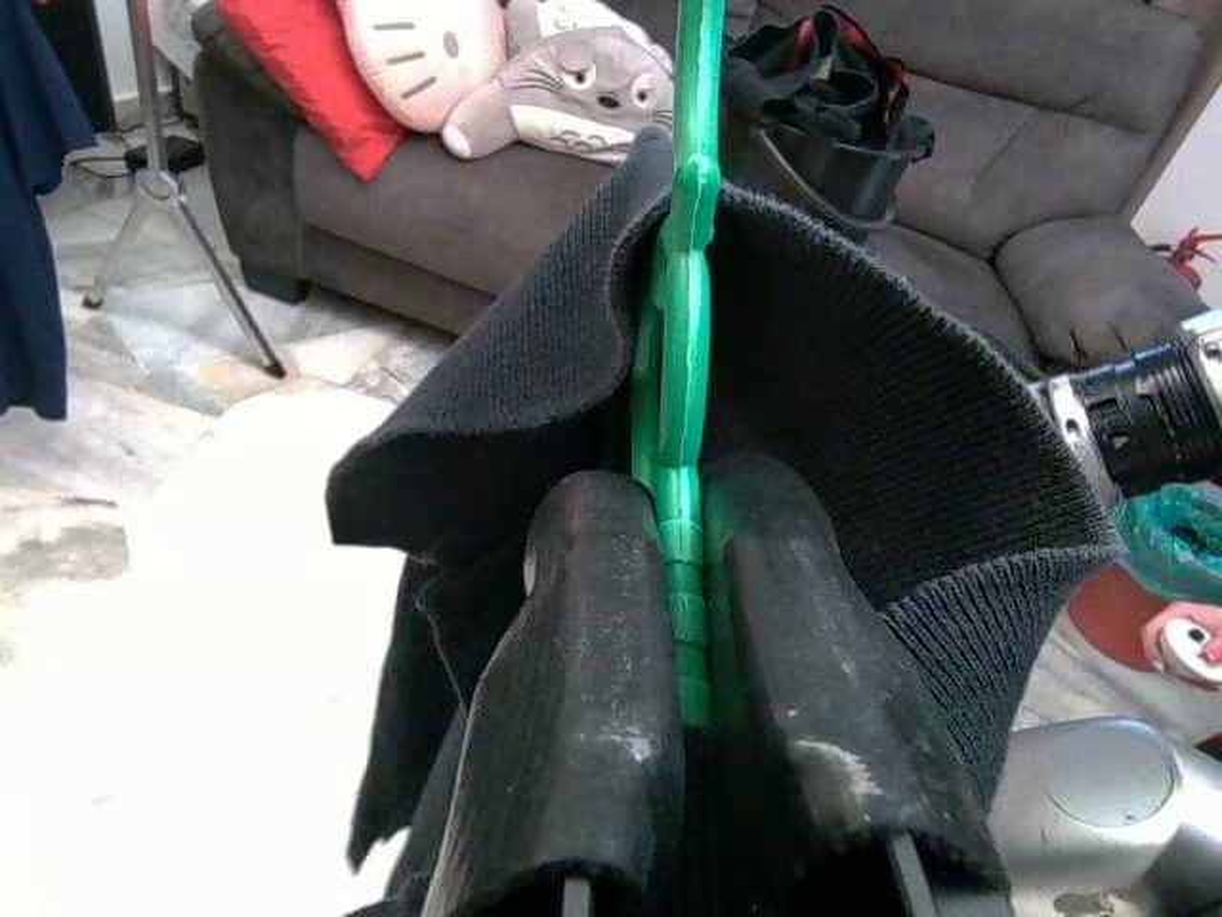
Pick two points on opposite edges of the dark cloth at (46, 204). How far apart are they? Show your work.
Actual span ≈ 46.8 cm
Edge pixels: (46, 42), (46, 417)
Span in pixels = 417 − 42 = 375 px
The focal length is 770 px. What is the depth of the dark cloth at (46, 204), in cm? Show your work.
Depth = focal length × actual span / span in pixels = 770 × 46.8 / 375 = 96.1 cm
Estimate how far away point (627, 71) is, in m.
1.39
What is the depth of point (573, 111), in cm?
141.3
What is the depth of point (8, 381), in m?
1.01
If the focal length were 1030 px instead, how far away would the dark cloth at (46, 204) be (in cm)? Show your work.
Depth = focal length × actual span / span in pixels = 1030 × 46.8 / 375 = 128.5 cm
